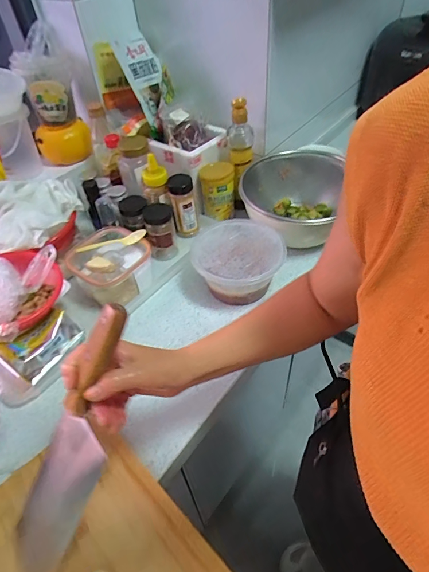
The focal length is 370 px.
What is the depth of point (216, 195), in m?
0.80
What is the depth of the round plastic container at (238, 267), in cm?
70.5
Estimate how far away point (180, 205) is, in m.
0.78
